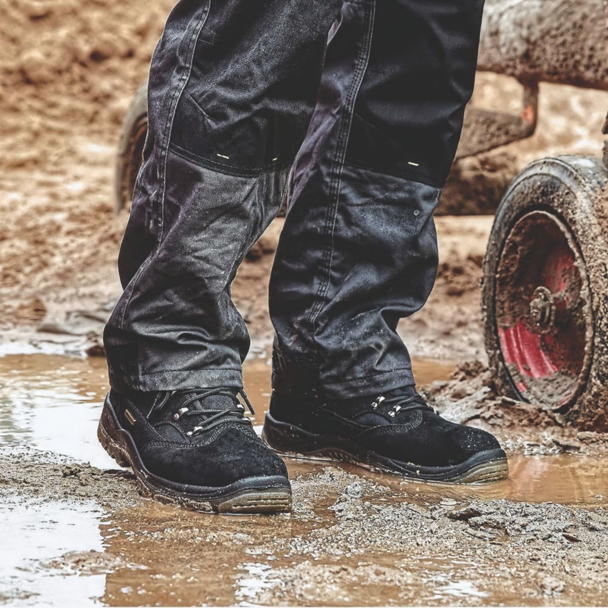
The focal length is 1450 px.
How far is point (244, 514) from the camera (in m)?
1.46
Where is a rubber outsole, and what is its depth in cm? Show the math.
Location: (378, 462)
Opposite edges: (261, 435), (507, 475)
Size in the image = sqrt((507 - 261)^2 + (475 - 435)^2) = 249 px
Actual size: about 28.8 cm
Distance from the camera = focal length * actual size / size in the image = 1450 * 28.8 / 249 = 167.7 cm
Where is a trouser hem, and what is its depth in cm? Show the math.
Location: (177, 379)
Opposite edges: (110, 382), (241, 377)
Size in the image = sqrt((241 - 110)^2 + (382 - 377)^2) = 131 px
Actual size: about 13.9 cm
Distance from the camera = focal length * actual size / size in the image = 1450 * 13.9 / 131 = 153.9 cm
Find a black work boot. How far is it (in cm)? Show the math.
Location: (384, 436)
Opposite edges: (266, 418), (504, 458)
Size in the image = sqrt((504 - 266)^2 + (458 - 418)^2) = 241 px
Actual size: about 27.7 cm
Distance from the camera = focal length * actual size / size in the image = 1450 * 27.7 / 241 = 166.7 cm
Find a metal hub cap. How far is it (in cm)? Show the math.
Location: (543, 310)
Opposite edges: (538, 210), (551, 407)
Size in the image = sqrt((551 - 538)^2 + (407 - 210)^2) = 197 px
Actual size: about 26.8 cm
Distance from the camera = focal length * actual size / size in the image = 1450 * 26.8 / 197 = 197.3 cm
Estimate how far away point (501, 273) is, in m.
2.01
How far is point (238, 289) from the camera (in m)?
2.79
